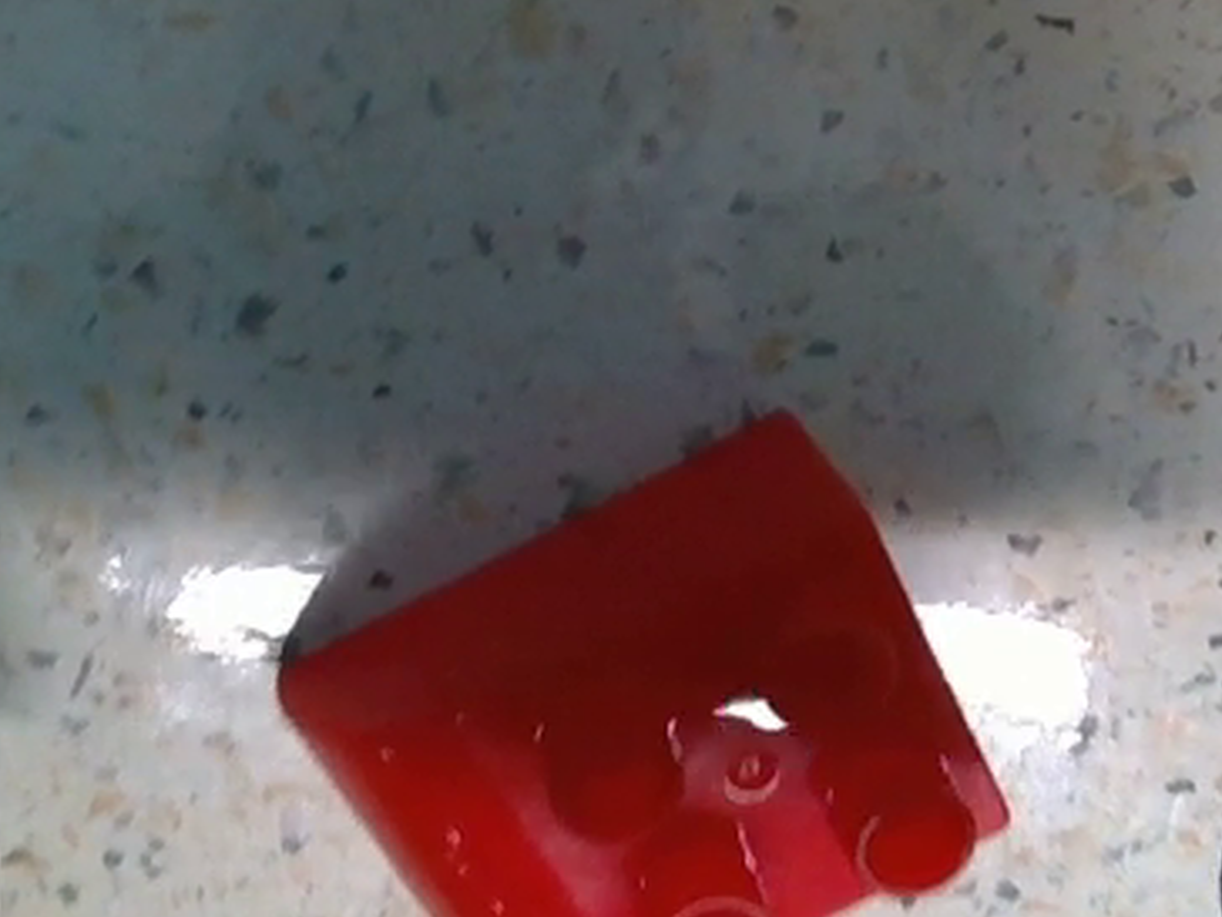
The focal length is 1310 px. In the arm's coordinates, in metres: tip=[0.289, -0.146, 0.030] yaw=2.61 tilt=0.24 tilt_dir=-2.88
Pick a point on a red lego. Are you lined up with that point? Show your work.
Red lego: pixel (663, 737)
Going straight down, the gripper lands at: (603, 819)
Offset right in the picture ≈ 0.005 m
Offset up in the picture ≈ 0.005 m
Picture right, in the arm's axes = (cos(yaw), sin(yaw)) = (cos(2.61), sin(2.61)) = (-0.862, 0.507)
Picture up, in the arm's axes = (-sin(yaw), cos(yaw)) = (-0.507, -0.862)
Move = offset right × picture right + offset up × picture up = 0.005 × (-0.862, 0.507) + 0.005 × (-0.507, -0.862) = (-0.007, -0.002) m
New position = tip + move = (0.289, -0.146) + (-0.007, -0.002) = (0.282, -0.148) m
Distance to move = √((-0.007)² + (-0.002)²) = 0.007 m
Lined up (within 0.02 m)? 0.007 < 0.02, so yes
